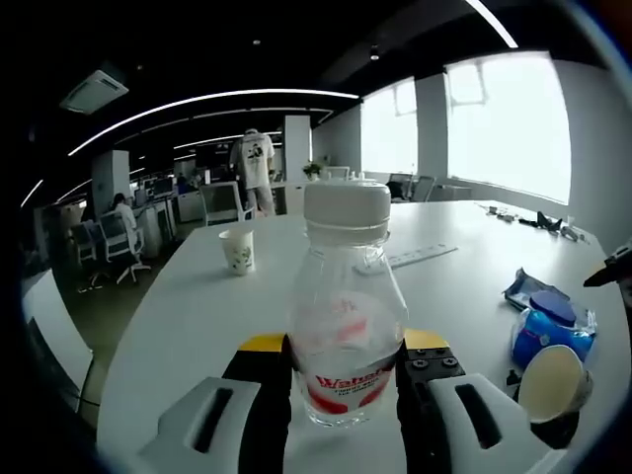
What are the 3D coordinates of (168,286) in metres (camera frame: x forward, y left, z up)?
(0.319, 0.347, -0.088)

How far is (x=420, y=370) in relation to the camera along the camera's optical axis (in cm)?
6.6

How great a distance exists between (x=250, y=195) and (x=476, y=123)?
116.32 inches

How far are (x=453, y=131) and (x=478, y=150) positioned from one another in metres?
0.484

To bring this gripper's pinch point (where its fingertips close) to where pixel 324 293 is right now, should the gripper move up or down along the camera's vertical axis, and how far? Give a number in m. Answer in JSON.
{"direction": "up", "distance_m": 0.033}

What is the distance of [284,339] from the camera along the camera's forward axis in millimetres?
98

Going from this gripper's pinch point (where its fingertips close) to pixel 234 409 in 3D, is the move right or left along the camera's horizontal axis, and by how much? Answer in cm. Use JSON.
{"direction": "left", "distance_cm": 2.9}

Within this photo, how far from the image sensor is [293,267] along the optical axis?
1.355ft

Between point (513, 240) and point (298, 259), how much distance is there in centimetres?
70.8

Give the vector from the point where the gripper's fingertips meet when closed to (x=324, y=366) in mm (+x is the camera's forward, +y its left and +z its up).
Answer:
(-50, 3, 1)

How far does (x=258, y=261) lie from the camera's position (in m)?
0.440

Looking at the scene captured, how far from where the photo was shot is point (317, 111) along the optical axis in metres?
4.785

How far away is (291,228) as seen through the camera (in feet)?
2.209

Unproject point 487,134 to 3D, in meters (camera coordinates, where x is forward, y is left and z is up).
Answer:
(1.805, -1.841, 1.339)

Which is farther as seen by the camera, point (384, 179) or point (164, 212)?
point (384, 179)

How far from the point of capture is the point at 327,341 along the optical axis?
0.072 meters

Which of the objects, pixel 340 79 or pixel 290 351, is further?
pixel 340 79

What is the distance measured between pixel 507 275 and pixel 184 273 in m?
0.715

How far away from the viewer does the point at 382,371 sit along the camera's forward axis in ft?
0.264

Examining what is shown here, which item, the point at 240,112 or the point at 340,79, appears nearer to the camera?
the point at 340,79

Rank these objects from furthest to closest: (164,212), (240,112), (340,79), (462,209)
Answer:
(240,112) → (340,79) → (164,212) → (462,209)

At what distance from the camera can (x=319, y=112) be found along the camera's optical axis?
196.42 inches

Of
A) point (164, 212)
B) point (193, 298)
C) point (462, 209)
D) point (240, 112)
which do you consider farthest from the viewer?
point (240, 112)

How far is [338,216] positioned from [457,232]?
67.8 centimetres

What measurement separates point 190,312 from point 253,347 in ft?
0.875

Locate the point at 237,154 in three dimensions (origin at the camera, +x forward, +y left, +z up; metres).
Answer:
(2.062, 1.154, 1.036)

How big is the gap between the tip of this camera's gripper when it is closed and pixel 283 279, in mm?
259
